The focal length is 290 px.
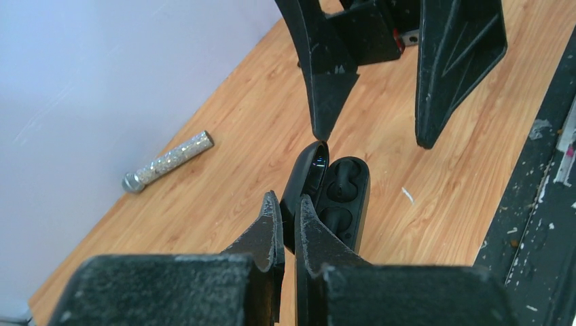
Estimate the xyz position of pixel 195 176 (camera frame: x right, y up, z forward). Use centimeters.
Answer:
(-21.6, -2.3, 65.1)

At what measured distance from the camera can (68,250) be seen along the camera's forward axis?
0.66 m

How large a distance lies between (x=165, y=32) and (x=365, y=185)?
0.69 metres

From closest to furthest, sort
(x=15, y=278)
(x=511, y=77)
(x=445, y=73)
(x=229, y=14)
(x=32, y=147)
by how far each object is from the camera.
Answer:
(x=445, y=73) < (x=511, y=77) < (x=32, y=147) < (x=15, y=278) < (x=229, y=14)

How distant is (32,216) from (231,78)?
1.797 ft

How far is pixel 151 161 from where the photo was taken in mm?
742

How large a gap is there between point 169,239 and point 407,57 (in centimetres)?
61.3

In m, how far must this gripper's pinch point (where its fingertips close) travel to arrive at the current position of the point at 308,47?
0.11

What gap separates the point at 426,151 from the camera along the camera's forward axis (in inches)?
18.76

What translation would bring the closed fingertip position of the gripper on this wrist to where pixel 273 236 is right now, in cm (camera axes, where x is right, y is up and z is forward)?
(-0.5, -0.4, -5.9)

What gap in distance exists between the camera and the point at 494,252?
14.44 inches

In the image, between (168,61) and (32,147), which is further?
(168,61)

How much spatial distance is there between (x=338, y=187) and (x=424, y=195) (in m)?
0.34

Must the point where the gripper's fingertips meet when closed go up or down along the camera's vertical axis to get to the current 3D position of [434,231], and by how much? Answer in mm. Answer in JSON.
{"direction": "down", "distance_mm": 74}

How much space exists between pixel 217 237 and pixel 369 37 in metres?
0.44

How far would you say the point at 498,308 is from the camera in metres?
0.03

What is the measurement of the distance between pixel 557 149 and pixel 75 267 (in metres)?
0.90

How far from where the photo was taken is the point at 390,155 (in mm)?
498

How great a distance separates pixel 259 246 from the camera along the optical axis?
8.3 cm

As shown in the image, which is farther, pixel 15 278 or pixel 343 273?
pixel 15 278

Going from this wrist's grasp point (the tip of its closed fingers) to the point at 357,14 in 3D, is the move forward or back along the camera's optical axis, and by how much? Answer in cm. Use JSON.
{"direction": "forward", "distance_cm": 5.4}

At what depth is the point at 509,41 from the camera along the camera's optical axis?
21.08 inches

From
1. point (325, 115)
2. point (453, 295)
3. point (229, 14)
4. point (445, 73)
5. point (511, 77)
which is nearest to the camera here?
point (453, 295)

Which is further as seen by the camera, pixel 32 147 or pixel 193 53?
pixel 193 53

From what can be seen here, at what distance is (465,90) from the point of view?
0.17 metres

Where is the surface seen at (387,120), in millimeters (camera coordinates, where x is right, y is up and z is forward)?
(173, 83, 539)

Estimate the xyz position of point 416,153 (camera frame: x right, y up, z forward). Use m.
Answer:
(0.203, 0.020, 0.481)
